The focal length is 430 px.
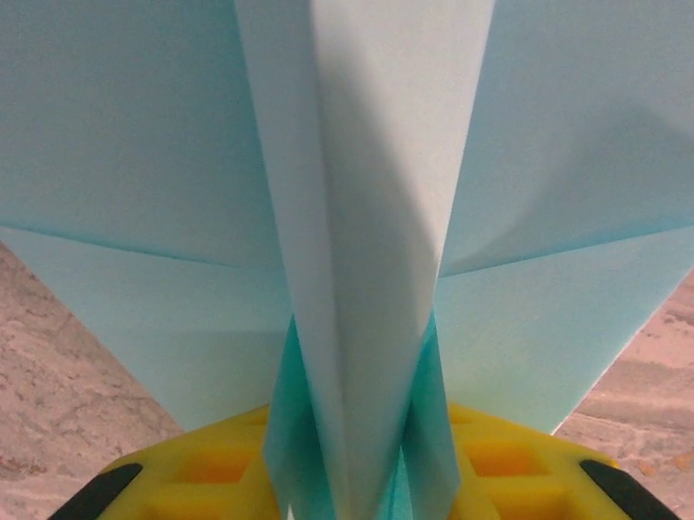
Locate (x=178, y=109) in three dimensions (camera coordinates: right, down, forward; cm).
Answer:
(-3.1, -2.7, 7.6)

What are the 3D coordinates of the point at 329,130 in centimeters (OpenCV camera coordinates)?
(-0.4, -2.0, 6.6)

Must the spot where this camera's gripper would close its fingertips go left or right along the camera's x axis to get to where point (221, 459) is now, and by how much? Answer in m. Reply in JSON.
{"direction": "left", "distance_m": 0.023}

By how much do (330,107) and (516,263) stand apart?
46mm

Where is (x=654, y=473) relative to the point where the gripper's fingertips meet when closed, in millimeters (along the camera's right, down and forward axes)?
(66, 13, 2)

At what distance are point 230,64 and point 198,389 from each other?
0.065 m

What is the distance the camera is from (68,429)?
0.096 m

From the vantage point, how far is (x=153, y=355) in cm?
8.9

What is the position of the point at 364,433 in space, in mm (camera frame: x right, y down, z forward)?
(2, 30, 75)

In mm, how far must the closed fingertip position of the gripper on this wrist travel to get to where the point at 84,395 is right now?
61

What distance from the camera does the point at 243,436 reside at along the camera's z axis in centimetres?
7.3

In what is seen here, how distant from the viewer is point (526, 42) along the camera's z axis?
71mm

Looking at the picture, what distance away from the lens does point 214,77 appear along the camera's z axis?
2.92 inches

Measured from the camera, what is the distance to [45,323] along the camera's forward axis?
0.089 metres

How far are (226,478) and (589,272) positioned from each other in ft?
0.246

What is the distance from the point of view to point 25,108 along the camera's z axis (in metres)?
0.076

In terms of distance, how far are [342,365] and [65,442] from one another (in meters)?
0.073

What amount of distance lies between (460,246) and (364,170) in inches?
0.99

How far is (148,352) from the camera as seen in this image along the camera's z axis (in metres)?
0.089

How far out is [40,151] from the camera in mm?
78
